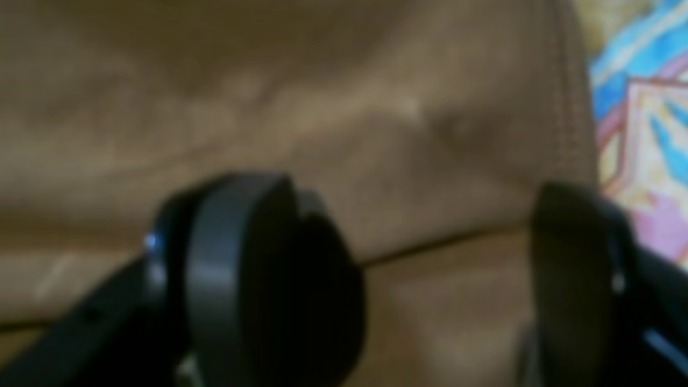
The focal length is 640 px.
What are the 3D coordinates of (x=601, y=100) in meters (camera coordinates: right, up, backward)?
(0.047, 0.017, -0.114)

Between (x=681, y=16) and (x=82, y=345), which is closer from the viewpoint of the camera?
(x=82, y=345)

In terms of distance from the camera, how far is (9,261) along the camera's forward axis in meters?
0.11

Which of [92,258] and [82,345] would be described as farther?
[92,258]

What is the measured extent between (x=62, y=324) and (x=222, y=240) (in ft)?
0.07

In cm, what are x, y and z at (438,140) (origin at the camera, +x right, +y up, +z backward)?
(1.6, 0.9, -10.6)

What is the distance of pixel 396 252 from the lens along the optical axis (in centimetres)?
10.3

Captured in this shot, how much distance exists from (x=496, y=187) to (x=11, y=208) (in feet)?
0.27

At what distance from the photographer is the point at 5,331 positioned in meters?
0.11

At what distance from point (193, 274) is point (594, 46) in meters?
0.08

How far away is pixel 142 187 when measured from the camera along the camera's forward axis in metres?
0.12

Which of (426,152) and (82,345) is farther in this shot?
(426,152)

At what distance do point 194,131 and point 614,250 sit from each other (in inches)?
2.86

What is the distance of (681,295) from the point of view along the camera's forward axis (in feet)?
0.25

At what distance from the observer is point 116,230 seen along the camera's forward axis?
0.376 feet

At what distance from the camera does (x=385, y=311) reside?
10.1 cm

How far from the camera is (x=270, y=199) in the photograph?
89 mm
